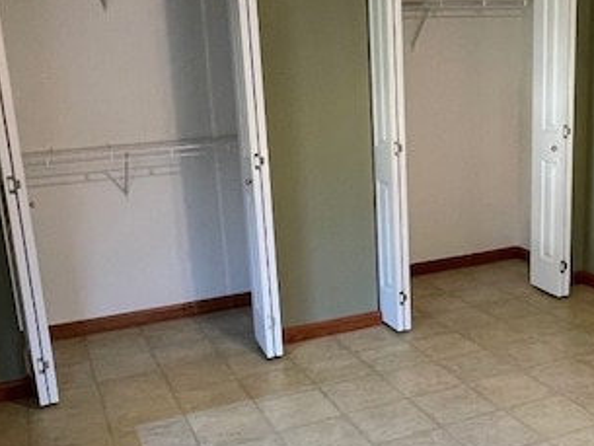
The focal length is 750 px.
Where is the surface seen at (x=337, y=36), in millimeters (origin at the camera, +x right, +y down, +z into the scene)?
(216, -945, 3808)

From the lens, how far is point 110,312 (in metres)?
4.44

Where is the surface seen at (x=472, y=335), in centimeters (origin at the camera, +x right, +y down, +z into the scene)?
(95, 61, 393)

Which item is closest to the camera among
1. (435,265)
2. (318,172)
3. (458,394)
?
(458,394)

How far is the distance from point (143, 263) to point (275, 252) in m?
1.03

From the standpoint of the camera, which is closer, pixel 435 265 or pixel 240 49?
pixel 240 49

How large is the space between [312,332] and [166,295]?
98cm

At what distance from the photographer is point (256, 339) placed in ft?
13.3

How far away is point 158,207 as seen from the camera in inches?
175

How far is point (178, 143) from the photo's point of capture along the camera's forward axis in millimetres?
4366

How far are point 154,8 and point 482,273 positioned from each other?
264cm

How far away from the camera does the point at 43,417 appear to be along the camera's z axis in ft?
11.2

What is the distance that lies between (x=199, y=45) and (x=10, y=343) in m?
1.85

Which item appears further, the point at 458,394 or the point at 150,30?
the point at 150,30

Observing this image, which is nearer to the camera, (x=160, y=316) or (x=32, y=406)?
(x=32, y=406)

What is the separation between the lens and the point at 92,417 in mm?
3373

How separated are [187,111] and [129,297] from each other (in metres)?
1.12

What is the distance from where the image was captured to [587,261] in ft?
14.9

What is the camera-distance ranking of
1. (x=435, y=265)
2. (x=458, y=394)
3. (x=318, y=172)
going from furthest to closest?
(x=435, y=265) → (x=318, y=172) → (x=458, y=394)

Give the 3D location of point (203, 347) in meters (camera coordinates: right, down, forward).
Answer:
(-0.49, 0.67, 4.07)

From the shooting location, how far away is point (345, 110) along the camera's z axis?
3898 millimetres

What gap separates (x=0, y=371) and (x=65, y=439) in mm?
627

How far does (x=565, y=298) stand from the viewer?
435cm
